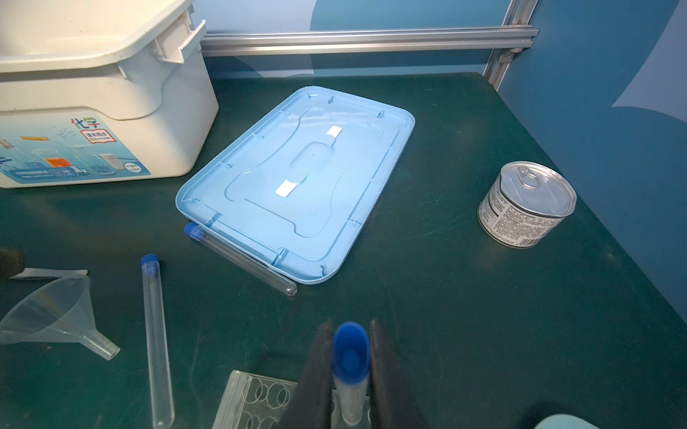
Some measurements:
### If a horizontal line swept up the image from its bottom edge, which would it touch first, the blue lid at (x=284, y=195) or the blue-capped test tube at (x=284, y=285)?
the blue-capped test tube

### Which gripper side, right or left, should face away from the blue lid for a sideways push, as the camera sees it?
right

